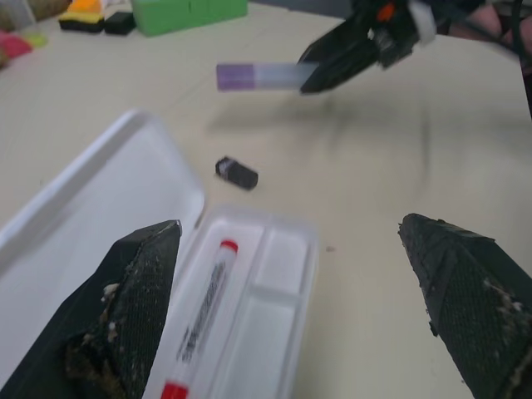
Q: Width of the purple marker please.
A: 21 mm
Q: Tell me the actual length of the purple marker.
A: 82 mm
